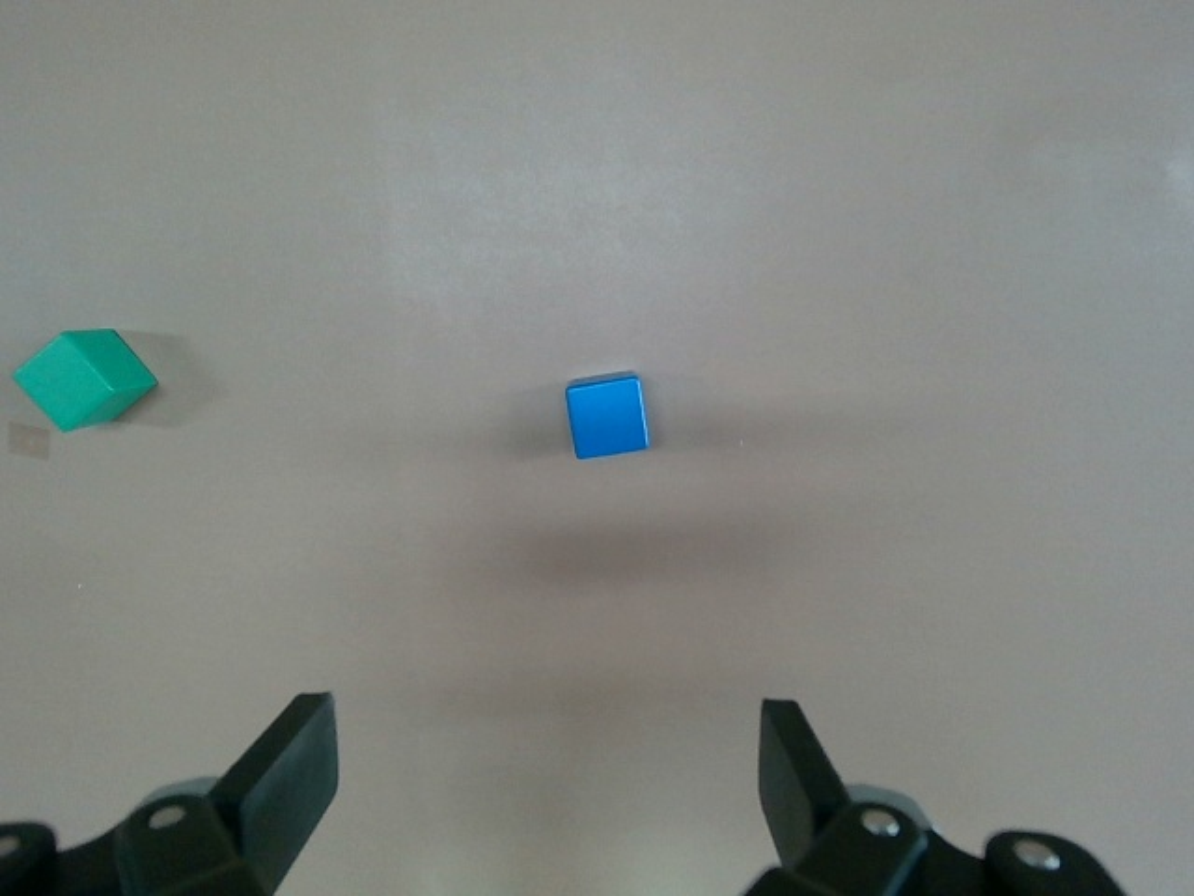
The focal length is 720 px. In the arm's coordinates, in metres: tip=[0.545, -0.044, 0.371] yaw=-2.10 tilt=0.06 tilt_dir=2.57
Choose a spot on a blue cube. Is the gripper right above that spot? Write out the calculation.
Blue cube: at (607, 409)
Going straight down, the gripper lands at: (582, 455)
Error right in the image ≈ 0.018 m
Error up in the image ≈ 0.031 m
Image right, in the arm's axes = (cos(yaw), sin(yaw)) = (cos(-2.10), sin(-2.10)) = (-0.505, -0.863)
Image up, in the arm's axes = (-sin(yaw), cos(yaw)) = (0.863, -0.505)
Move = error right · image right + error up · image up = 0.018 · (-0.505, -0.863) + 0.031 · (0.863, -0.505) = (0.018, -0.031) m
New position = tip + move = (0.545, -0.044) + (0.018, -0.031) = (0.563, -0.075) m
Distance to move = √(0.018² + (-0.031)²) = 0.036 m
Lined up (within 0.02 m)? 0.036 ≥ 0.02, so no
